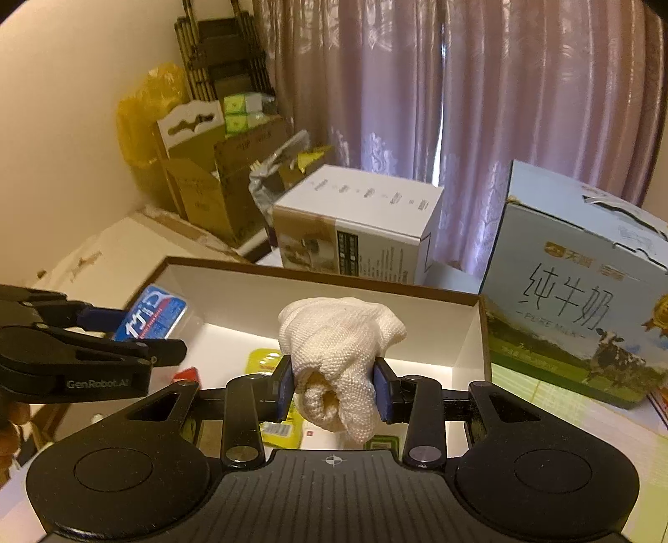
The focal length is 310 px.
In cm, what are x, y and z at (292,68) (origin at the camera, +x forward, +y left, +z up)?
(132.1, 21.4, 114.6)

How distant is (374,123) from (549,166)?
30.70 inches

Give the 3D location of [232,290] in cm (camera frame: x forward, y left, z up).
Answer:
(33.5, 11.2, -0.2)

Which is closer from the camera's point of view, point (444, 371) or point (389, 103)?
point (444, 371)

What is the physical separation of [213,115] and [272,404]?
1.437m

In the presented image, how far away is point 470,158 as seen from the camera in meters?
1.105

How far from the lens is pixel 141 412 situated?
6.9 centimetres

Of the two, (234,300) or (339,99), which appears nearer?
(234,300)

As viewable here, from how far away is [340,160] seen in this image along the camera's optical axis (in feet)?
4.868

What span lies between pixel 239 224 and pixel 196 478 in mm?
1094

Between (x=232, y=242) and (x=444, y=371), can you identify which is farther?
(x=232, y=242)

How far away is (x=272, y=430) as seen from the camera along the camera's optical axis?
282mm

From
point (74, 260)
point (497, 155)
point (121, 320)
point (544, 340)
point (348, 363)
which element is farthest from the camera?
point (74, 260)

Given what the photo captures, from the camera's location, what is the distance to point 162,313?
0.668 feet

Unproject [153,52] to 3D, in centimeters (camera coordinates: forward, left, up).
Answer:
(97.0, 85.4, 111.9)

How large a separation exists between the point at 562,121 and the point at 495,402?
46.92 inches

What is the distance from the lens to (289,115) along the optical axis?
149.4cm

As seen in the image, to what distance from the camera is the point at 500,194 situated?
1079 millimetres

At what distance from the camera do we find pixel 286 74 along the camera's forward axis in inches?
53.74

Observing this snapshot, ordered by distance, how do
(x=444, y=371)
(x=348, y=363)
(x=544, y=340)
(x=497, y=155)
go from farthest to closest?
1. (x=497, y=155)
2. (x=444, y=371)
3. (x=544, y=340)
4. (x=348, y=363)

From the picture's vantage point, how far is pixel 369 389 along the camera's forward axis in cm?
11.9

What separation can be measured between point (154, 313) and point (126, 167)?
1.455 metres

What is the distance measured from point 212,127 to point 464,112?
1.015 meters
